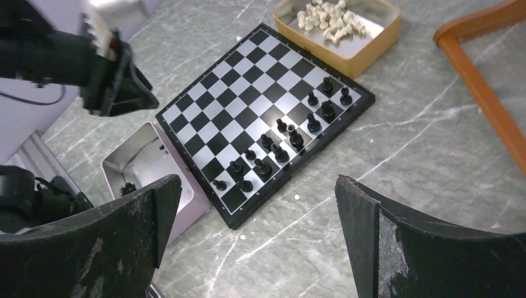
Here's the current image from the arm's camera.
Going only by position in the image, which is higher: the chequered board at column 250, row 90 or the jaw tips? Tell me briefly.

In the image, the chequered board at column 250, row 90 appears higher than the jaw tips.

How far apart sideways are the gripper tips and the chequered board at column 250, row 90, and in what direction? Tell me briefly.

0.025 metres to the left, approximately.

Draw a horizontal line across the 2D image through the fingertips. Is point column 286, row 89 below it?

No.

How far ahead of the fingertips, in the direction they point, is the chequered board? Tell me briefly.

Around 0.295 metres to go.

